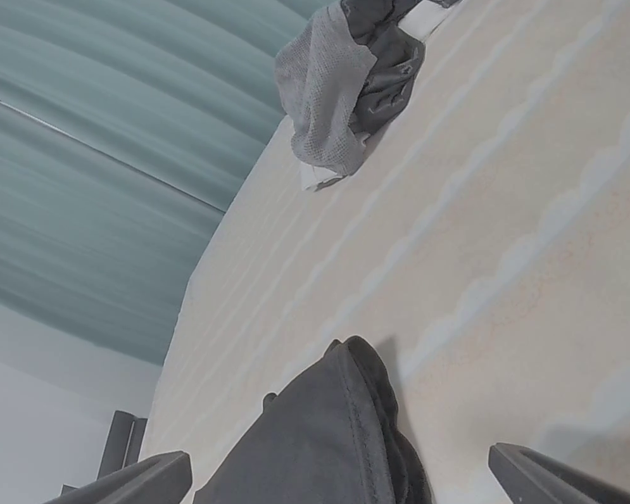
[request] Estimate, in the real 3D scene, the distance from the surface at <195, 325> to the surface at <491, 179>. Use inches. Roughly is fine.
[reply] 33
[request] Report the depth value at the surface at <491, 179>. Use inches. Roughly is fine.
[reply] 7
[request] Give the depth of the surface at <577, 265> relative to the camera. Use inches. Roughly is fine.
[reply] 4
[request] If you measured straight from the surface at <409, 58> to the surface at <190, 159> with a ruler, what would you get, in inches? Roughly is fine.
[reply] 56
